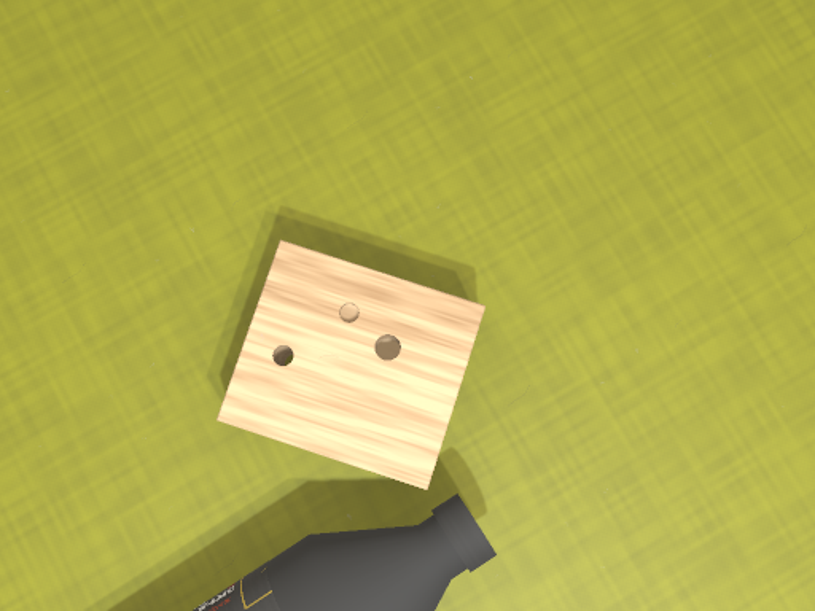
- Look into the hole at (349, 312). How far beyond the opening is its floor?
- 0.4 centimetres
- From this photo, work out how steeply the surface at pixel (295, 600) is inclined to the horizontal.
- 30 deg
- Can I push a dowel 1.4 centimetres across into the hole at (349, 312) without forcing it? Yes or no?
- no
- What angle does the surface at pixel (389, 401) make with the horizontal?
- 0 deg
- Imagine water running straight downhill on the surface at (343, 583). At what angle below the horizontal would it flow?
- 36 deg
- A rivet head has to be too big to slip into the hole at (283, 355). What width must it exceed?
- 0.9 centimetres
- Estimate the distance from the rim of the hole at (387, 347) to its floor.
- 1.8 centimetres
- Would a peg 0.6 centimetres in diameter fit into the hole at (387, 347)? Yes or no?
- yes
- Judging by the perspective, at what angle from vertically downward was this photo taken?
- 8 deg
